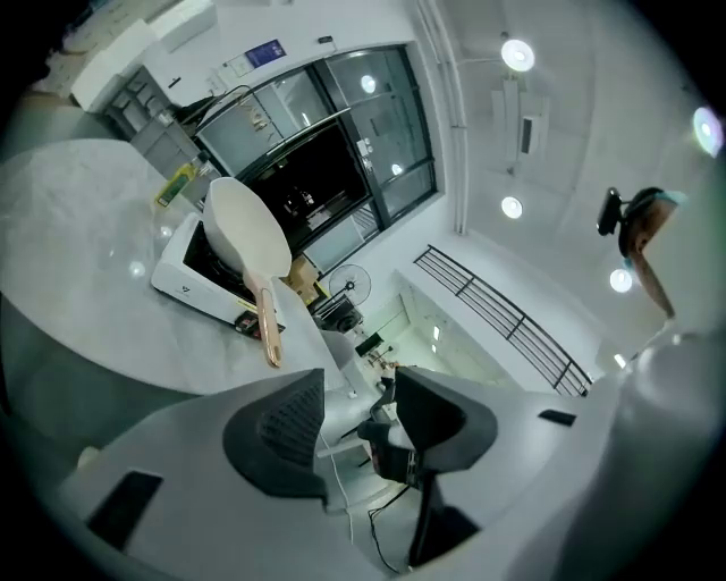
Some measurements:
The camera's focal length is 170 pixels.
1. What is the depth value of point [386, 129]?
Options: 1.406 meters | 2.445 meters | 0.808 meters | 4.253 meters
2.445 meters
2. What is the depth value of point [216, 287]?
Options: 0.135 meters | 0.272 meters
0.272 meters
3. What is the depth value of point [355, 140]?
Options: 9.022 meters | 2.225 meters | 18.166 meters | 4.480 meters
2.225 meters
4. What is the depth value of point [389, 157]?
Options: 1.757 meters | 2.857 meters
2.857 meters
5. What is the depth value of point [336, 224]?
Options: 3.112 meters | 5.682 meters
3.112 meters
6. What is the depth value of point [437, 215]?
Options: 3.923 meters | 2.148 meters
3.923 meters
